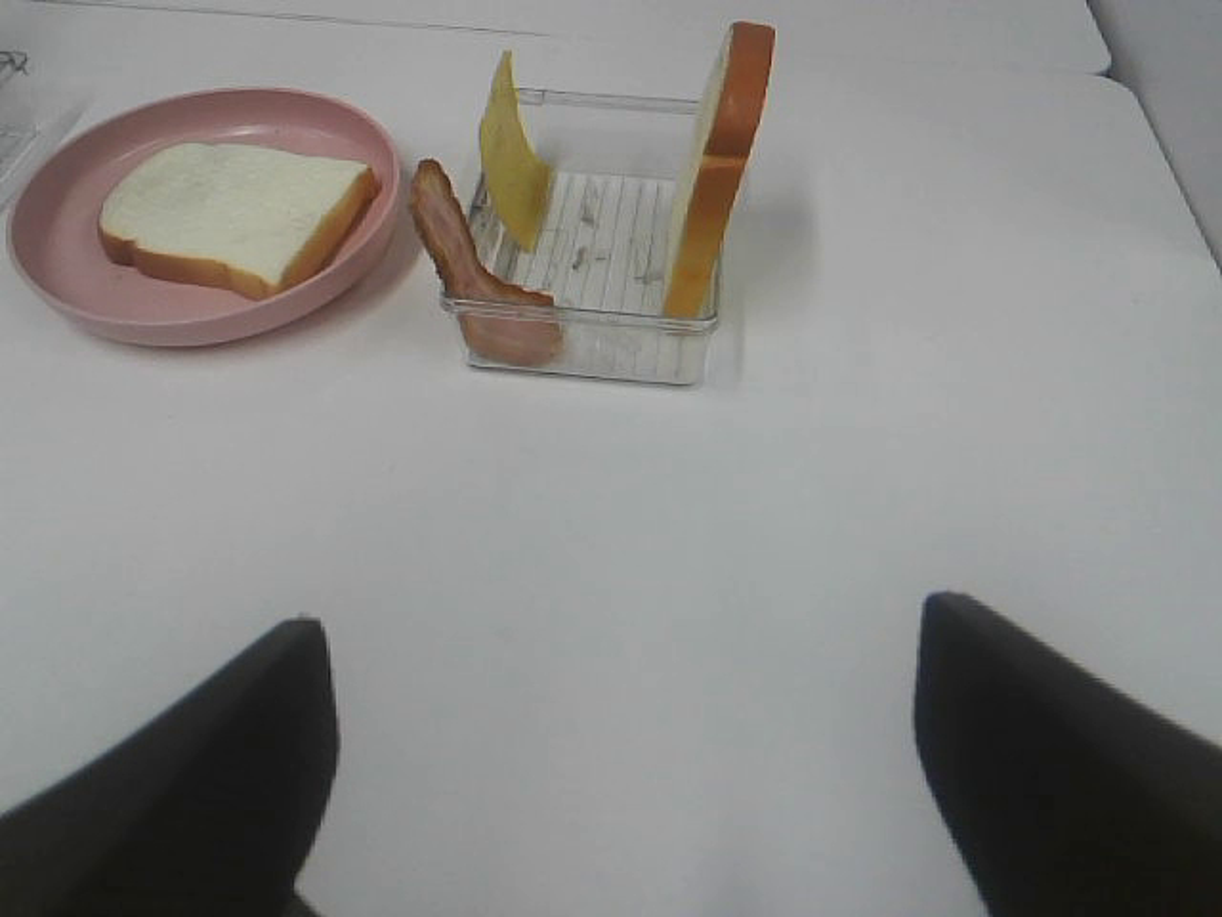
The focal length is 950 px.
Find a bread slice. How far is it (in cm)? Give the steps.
Pixel: (243, 218)
Edge pixels: (106, 199), (344, 236)
Apparent size = √((344 − 106)² + (236 − 199)²) = 241 px
Real size ≈ 12.7 cm
Distance from the camera = focal length × real size / apparent size = 950 × 12.7 / 241 = 50.1 cm
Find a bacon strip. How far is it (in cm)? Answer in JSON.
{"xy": [520, 342], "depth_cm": 46.3}
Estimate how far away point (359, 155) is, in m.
0.57
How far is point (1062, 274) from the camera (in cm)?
53.4
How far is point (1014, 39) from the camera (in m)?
0.70
